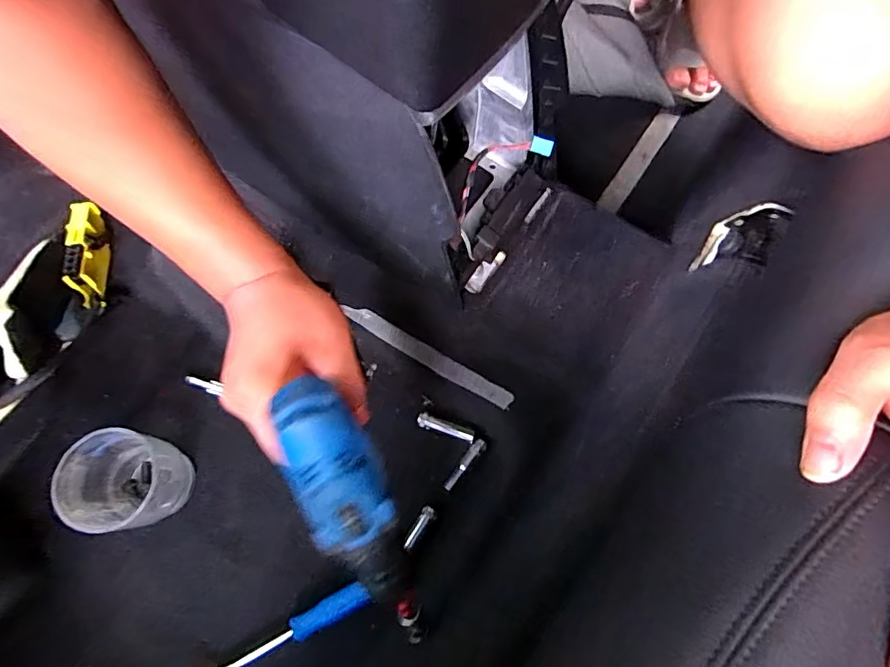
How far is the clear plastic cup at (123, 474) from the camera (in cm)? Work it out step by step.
Endpoints: (50, 479), (195, 479)
Actual size ≈ 14.1 cm
Size in pixels = 195 - 50 = 145 px
Focal length ≈ 510 px
Depth = focal length × actual size / size in pixels = 510 × 14.1 / 145 = 49.6 cm
